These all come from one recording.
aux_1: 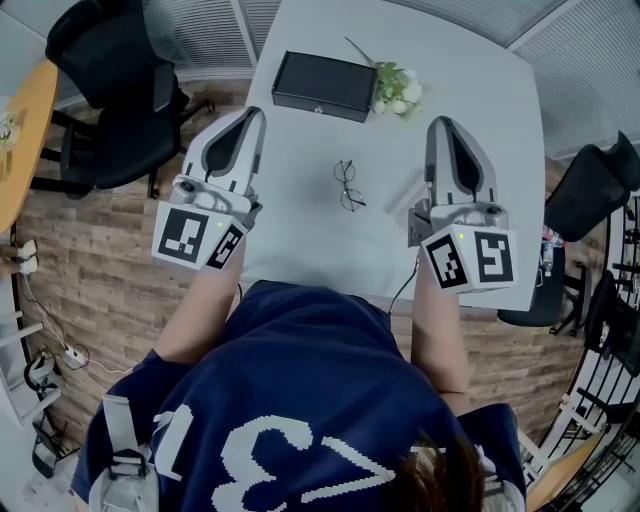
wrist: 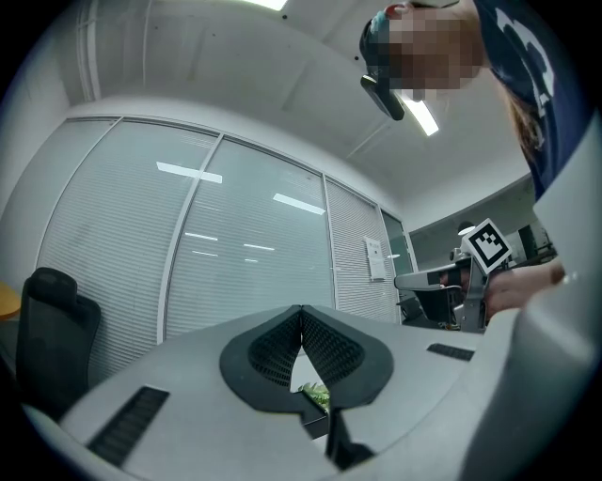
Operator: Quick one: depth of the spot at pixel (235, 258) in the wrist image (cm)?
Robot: 77.2
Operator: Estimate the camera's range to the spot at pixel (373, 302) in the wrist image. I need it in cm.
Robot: 125.1
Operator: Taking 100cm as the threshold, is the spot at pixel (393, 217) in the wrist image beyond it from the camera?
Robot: yes
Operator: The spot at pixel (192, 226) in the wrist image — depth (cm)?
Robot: 69.4
